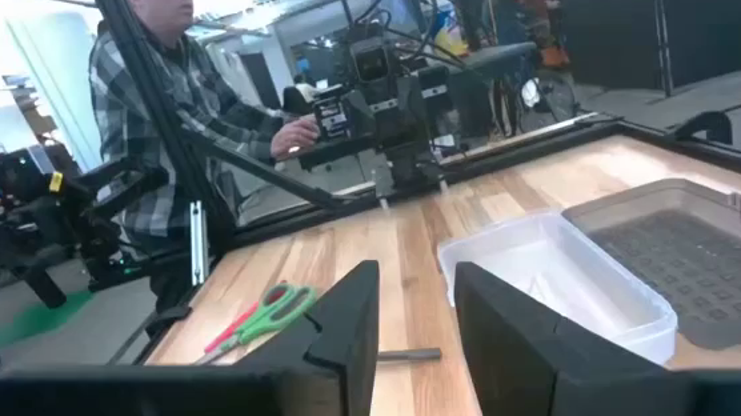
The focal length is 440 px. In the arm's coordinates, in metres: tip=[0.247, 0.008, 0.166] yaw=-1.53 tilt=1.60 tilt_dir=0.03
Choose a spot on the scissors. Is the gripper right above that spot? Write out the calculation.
Scissors: pixel (285, 302)
Spot straight below the gripper: below the picture
Gap right in the picture ≈ -0.176 m
Gap up in the picture ≈ 0.359 m
Picture right, in the arm's axes = (cos(yaw), sin(yaw)) = (cos(-1.53), sin(-1.53)) = (0.041, -0.999)
Picture up, in the arm's axes = (-sin(yaw), cos(yaw)) = (0.999, 0.041)
Move = gap right · picture right + gap up · picture up = -0.176 · (0.041, -0.999) + 0.359 · (0.999, 0.041) = (0.351, 0.191) m
New position = tip + move = (0.247, 0.008) + (0.351, 0.191) = (0.598, 0.199) m
Length of the move = √(0.351² + 0.191²) = 0.400 m
Lined up (within 0.02 m)? 0.400 ≥ 0.02, so no
